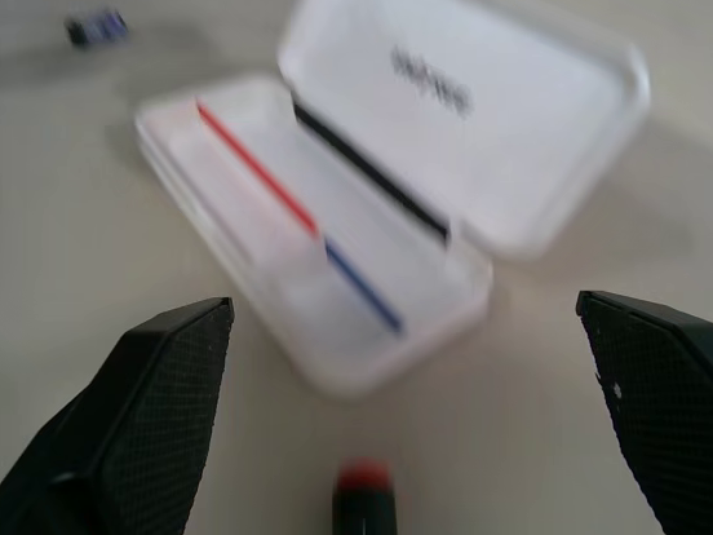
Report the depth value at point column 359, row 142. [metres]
0.255
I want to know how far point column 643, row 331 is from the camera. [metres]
0.078
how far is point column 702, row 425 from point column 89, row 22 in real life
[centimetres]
41.9
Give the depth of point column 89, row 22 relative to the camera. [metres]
0.356
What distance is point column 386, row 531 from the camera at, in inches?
5.3
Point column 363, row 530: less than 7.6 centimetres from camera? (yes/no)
no
